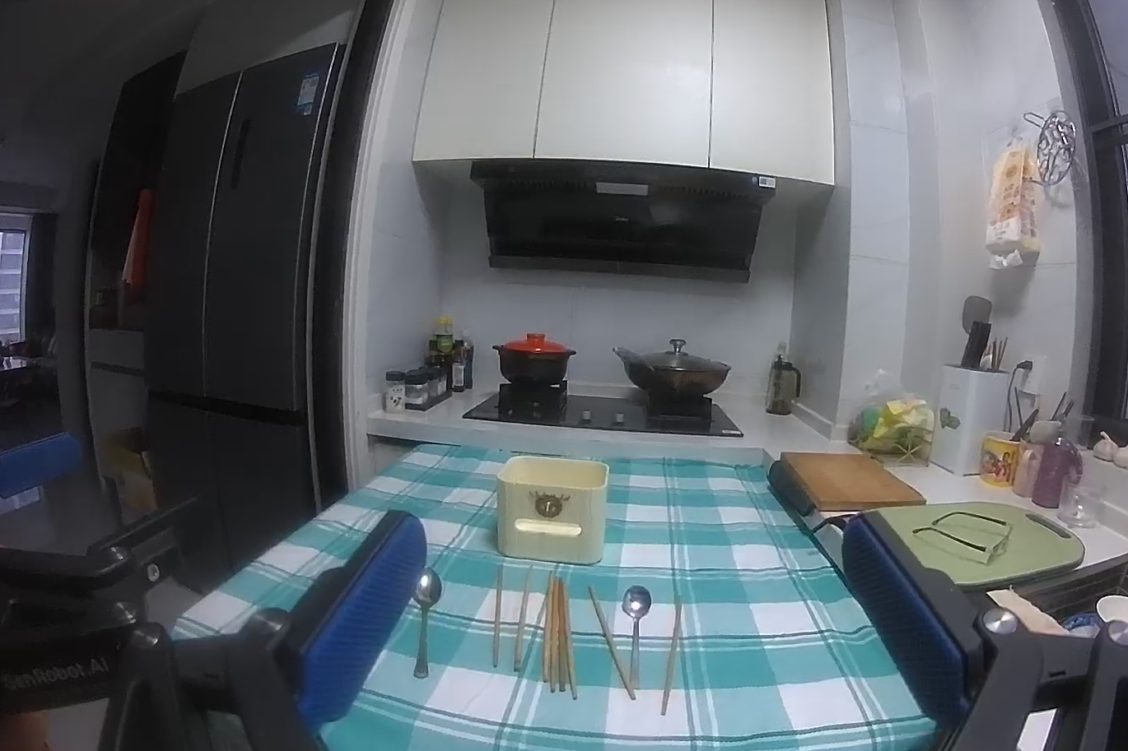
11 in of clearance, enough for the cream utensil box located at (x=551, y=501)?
Yes
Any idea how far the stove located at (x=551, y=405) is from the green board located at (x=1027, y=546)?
48.8 in
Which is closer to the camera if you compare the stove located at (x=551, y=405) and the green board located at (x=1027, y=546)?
The green board
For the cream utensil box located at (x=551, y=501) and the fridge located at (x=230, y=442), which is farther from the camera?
The fridge
